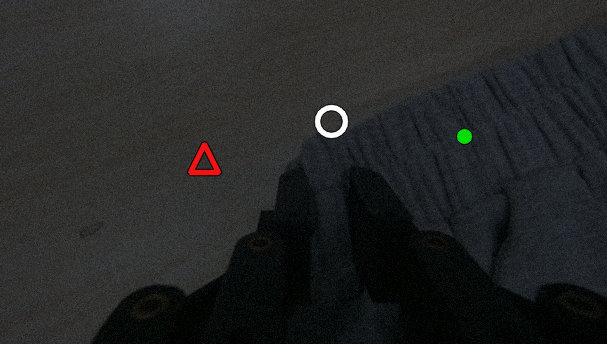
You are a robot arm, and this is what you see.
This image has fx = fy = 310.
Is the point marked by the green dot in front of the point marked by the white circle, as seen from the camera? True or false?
true
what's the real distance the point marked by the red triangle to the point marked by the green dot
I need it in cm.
Roughly 9.4 cm.
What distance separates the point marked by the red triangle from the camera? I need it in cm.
The camera is 12.1 cm from the point marked by the red triangle.
